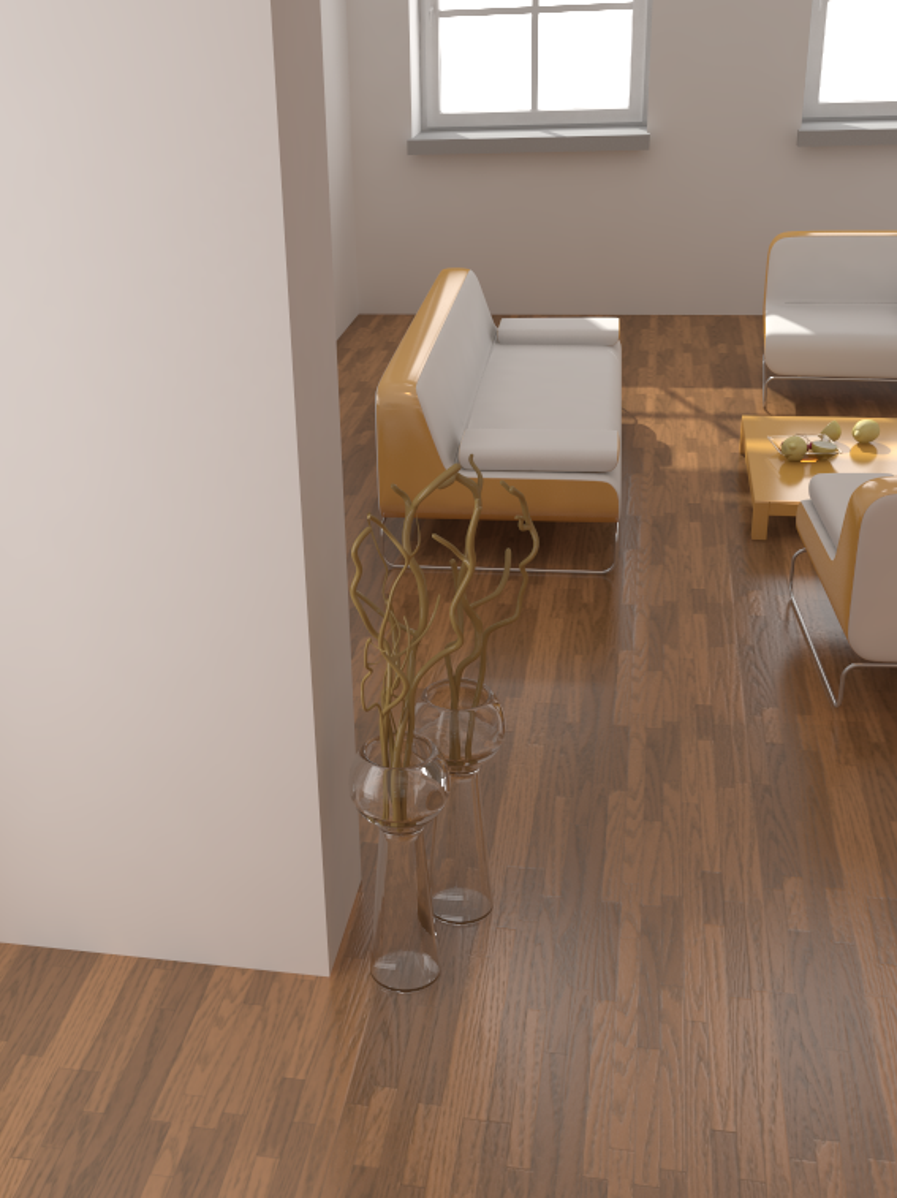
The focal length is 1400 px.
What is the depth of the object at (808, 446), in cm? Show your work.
Edge pixels: (771, 444), (838, 444)
Actual size ≈ 25.4 cm
Size in the image = 838 − 771 = 67 px
Depth = focal length × actual size / size in the image = 1400 × 25.4 / 67 = 530.7 cm
